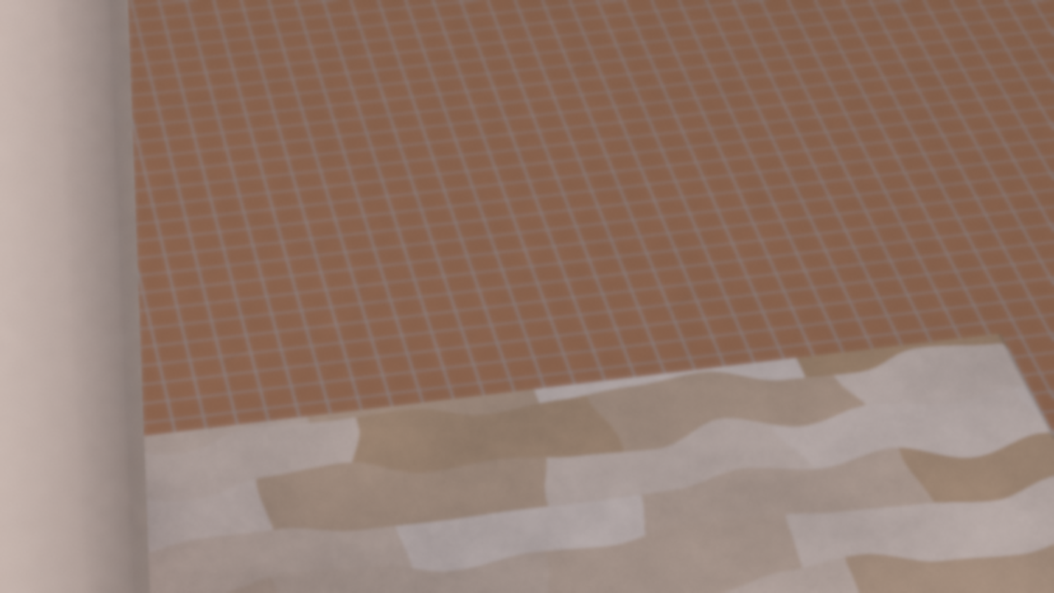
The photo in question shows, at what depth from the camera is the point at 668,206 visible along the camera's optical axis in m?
2.599

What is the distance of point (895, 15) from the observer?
2800 mm

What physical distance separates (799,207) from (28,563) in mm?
1927

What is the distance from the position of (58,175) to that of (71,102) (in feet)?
0.044

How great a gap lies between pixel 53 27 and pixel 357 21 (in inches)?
84.81

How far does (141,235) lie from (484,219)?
22.9 cm

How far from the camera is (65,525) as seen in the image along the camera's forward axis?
695 millimetres

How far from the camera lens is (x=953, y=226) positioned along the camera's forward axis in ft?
8.481

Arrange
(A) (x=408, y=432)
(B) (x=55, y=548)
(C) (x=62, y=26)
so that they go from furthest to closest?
1. (A) (x=408, y=432)
2. (B) (x=55, y=548)
3. (C) (x=62, y=26)

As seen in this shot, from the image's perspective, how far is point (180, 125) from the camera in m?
2.670

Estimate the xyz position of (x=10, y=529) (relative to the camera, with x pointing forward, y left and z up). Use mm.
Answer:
(689, 92, -42)

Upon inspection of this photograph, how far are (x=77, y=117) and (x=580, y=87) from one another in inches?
81.59

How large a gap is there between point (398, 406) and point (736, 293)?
1.350m

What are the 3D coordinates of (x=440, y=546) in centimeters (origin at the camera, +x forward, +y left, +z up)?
(112.8, 2.5, -7.3)

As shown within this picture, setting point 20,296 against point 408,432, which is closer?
point 20,296

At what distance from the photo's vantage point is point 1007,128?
268.1 centimetres

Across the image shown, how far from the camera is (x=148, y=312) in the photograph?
8.180ft

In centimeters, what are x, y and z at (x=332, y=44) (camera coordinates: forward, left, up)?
(275.7, 13.9, 18.0)

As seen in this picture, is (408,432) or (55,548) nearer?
(55,548)

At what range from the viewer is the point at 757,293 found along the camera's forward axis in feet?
8.266

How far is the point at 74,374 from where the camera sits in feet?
2.224

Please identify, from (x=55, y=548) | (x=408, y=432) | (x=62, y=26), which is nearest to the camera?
(x=62, y=26)
